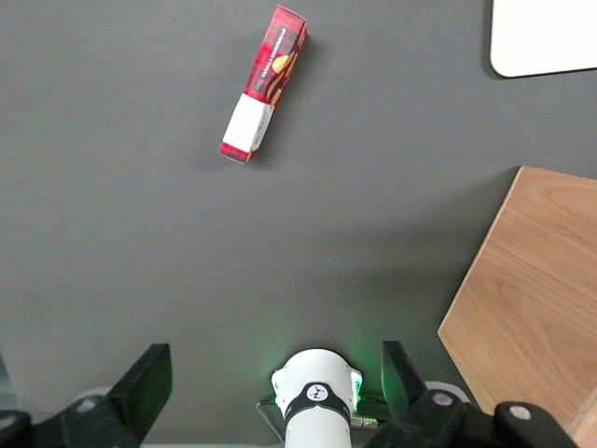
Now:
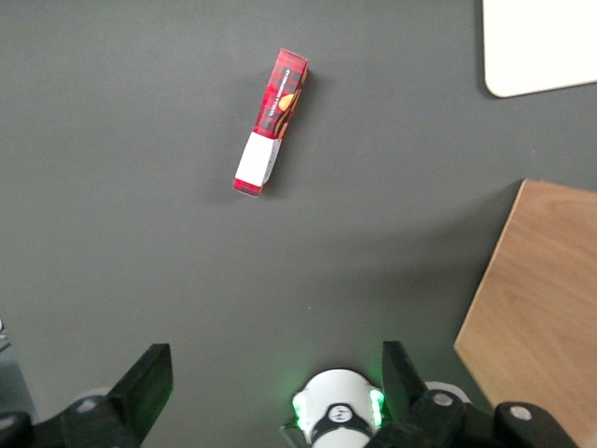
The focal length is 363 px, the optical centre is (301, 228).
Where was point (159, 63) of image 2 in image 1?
[148, 14]
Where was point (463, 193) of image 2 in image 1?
[458, 176]
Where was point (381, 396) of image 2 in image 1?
[359, 379]
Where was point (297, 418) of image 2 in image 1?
[275, 396]
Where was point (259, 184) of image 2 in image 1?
[247, 150]
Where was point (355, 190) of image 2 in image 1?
[348, 166]
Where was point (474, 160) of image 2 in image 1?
[472, 142]
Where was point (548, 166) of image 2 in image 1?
[548, 154]
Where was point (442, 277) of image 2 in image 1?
[430, 262]
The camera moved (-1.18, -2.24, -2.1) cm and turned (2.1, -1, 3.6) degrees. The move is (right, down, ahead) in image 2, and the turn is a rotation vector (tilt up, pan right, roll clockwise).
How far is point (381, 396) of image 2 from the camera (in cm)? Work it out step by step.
Match in image 1: (359, 379)
Lens distortion: small
With the camera's turn undone = (359, 379) rotated by (-2.1, 1, -3.6) degrees = (376, 391)
Parallax in x = 376 - 381 = -5 px, too small to triangulate
Depth: about 75.2 cm
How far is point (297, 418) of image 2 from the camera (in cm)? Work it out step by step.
Match in image 1: (275, 396)
Lens distortion: small
With the camera's turn undone = (275, 396) rotated by (-2.1, 1, -3.6) degrees = (292, 413)
Parallax in x = 292 - 297 = -5 px, too small to triangulate
Depth: about 78.4 cm
